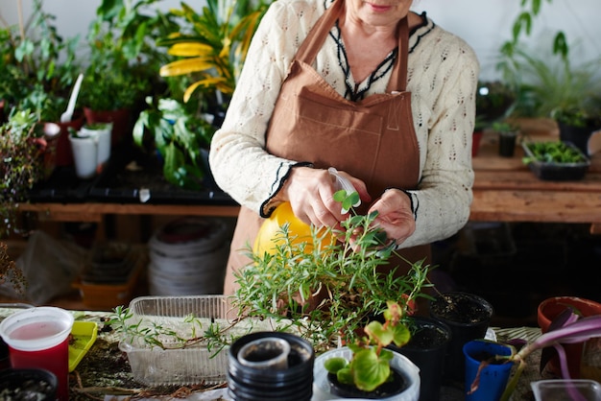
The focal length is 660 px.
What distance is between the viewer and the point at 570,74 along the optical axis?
10.3ft

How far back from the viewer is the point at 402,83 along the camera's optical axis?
1.64 metres

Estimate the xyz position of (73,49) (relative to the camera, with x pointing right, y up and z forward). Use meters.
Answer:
(-0.98, 0.65, 2.84)

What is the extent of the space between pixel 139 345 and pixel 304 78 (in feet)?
2.52

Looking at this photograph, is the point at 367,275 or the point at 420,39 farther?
the point at 420,39

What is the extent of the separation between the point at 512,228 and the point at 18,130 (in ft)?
7.23

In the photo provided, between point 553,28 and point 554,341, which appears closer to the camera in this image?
point 554,341

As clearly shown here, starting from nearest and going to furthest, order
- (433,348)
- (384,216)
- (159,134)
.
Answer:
(433,348)
(384,216)
(159,134)

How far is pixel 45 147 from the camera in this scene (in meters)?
2.34

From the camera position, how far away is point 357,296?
1.23 meters

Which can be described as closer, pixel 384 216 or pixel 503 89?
pixel 384 216

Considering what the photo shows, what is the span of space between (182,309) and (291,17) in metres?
0.78

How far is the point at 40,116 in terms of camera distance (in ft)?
8.09

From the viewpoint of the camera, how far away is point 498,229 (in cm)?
312

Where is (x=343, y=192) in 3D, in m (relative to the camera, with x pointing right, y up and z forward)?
(0.08, 0.02, 1.24)

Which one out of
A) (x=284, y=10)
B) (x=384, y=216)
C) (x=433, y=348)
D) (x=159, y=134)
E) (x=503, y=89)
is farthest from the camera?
(x=503, y=89)

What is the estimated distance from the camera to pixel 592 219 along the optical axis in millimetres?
2328

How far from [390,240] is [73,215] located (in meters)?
1.51

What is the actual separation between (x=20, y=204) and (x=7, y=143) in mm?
346

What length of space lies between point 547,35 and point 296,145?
6.70 ft

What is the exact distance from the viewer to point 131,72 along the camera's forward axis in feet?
9.82

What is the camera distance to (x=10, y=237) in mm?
3129

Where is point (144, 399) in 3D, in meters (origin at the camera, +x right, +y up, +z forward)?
(-0.28, -0.36, 1.19)
